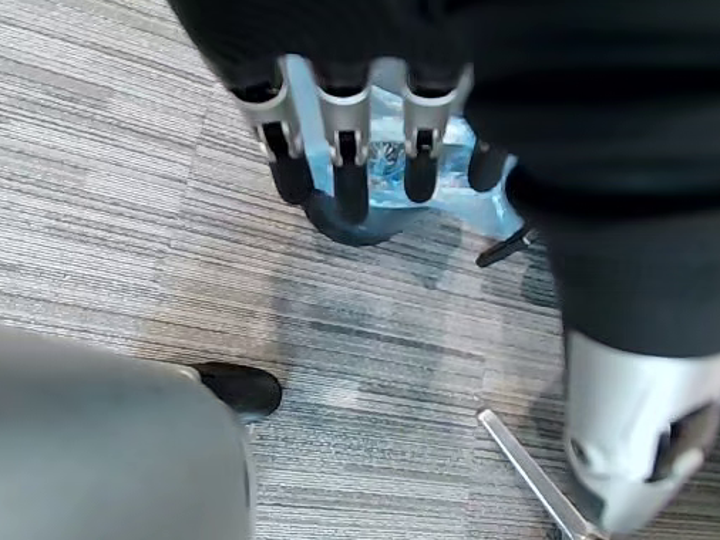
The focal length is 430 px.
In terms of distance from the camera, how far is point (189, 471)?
0.482 ft

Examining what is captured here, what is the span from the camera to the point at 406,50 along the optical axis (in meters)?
0.069

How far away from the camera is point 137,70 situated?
0.595m

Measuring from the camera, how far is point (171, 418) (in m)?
0.150

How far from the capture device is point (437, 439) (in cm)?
59.3

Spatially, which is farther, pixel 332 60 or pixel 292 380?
pixel 292 380

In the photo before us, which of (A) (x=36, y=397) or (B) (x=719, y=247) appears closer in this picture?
(B) (x=719, y=247)

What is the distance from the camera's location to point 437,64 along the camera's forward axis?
0.237ft

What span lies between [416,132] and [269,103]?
0.143 feet

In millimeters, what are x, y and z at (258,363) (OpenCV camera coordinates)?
(-129, 120, 557)

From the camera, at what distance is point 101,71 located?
0.585 m

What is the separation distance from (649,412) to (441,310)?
579mm

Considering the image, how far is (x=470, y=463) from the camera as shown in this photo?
1.957 feet

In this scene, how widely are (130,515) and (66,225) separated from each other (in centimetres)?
51.8

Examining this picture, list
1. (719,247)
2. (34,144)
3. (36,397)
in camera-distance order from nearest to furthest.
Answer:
(719,247) < (36,397) < (34,144)

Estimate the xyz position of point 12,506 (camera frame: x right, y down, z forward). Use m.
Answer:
(-0.072, 0.049, 0.092)

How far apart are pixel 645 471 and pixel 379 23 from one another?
0.081 meters

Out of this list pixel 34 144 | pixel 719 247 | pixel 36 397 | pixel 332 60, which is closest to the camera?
pixel 719 247

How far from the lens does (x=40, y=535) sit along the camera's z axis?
96 millimetres

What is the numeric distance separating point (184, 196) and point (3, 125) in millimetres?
210

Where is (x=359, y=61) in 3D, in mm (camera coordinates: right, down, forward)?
(0, -35, 74)

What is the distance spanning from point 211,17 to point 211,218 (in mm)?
534

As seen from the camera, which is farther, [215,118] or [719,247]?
[215,118]
